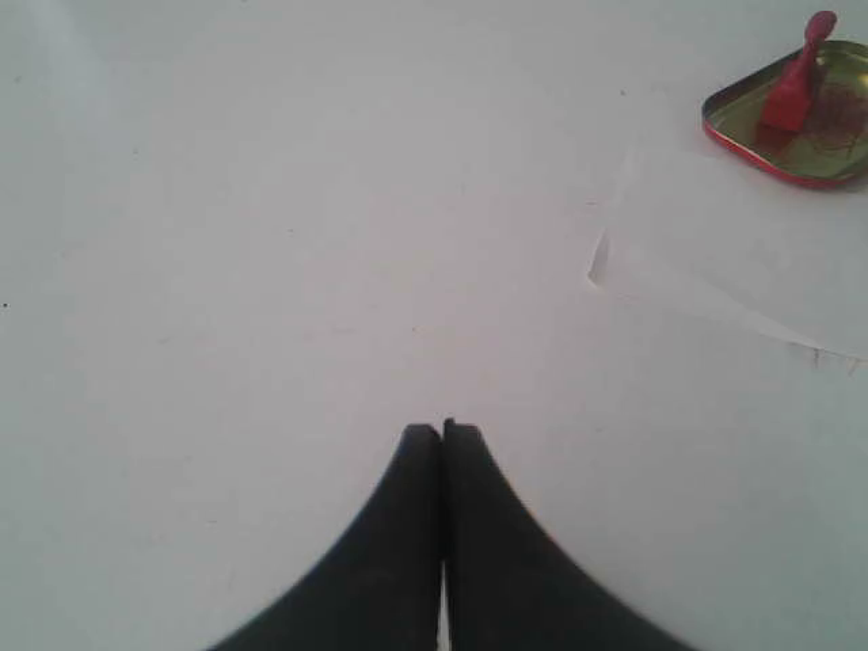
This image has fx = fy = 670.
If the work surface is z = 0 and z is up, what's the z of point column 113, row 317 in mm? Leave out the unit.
0
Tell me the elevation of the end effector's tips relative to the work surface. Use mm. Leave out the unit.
103
